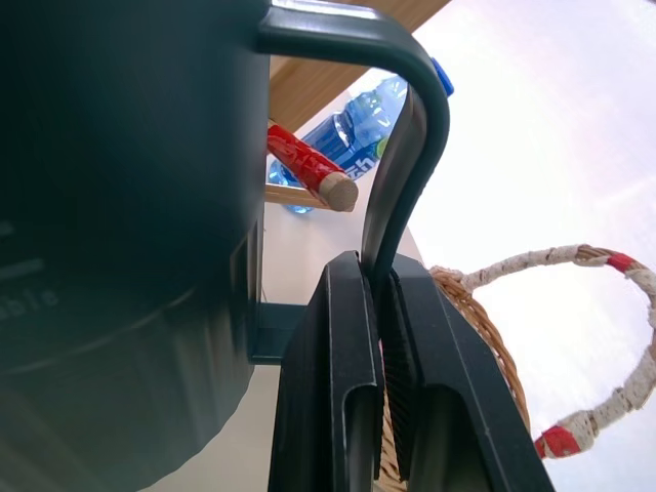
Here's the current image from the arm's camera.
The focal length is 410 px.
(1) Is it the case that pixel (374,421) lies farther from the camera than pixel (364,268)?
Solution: no
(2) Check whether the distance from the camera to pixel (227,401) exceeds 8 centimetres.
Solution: yes
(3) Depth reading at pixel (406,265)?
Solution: 8 centimetres
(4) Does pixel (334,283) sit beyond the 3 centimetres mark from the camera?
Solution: yes
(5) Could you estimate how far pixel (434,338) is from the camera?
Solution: 6 centimetres
